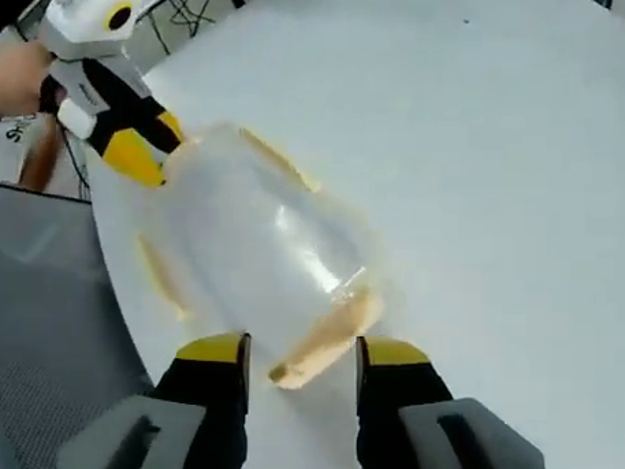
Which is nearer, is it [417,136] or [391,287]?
[391,287]

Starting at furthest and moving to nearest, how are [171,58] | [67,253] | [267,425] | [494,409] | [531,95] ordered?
[171,58]
[67,253]
[531,95]
[267,425]
[494,409]

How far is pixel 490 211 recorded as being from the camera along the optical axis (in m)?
0.200

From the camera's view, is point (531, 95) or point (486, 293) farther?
point (531, 95)

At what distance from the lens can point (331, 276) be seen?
8.42 inches

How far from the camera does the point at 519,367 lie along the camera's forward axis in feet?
0.487

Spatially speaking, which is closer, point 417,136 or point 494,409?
point 494,409

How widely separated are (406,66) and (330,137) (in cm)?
14.4

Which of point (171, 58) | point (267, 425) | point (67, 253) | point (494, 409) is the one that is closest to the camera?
point (494, 409)

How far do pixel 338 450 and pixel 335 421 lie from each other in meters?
0.023

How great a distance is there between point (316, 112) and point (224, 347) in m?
0.261

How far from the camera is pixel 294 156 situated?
271mm

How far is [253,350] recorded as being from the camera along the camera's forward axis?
0.205 m

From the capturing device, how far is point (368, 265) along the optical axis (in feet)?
0.690

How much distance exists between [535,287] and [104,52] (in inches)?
15.21

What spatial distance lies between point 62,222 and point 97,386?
0.780 ft

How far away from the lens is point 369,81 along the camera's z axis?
29.1 centimetres

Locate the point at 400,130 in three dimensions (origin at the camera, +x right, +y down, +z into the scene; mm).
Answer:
(84, -97, 253)

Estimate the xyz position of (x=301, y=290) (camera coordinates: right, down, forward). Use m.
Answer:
(-0.008, 0.042, 0.215)

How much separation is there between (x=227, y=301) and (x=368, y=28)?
0.412 m

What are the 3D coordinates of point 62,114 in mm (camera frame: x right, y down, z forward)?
(-168, -77, 127)

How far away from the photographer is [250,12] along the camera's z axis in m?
0.490

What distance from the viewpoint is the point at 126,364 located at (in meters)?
0.235
